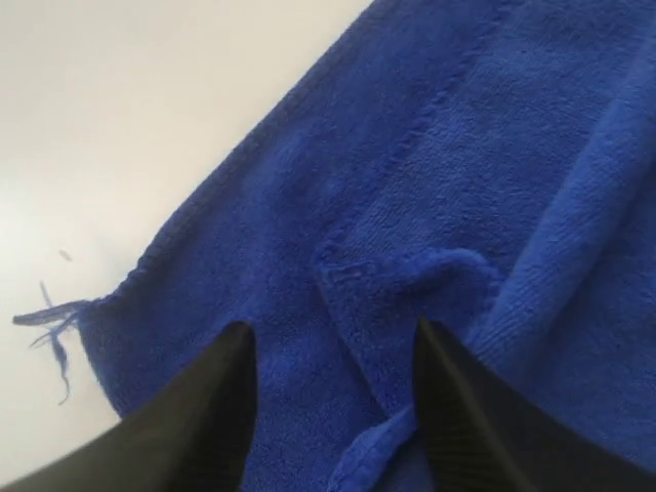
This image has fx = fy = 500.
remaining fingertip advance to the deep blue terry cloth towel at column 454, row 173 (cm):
5.2
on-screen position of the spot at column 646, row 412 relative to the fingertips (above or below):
below
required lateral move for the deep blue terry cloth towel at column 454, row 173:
right
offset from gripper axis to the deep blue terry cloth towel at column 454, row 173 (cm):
right 3.8, up 3.1
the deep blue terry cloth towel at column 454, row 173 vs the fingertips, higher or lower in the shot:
higher
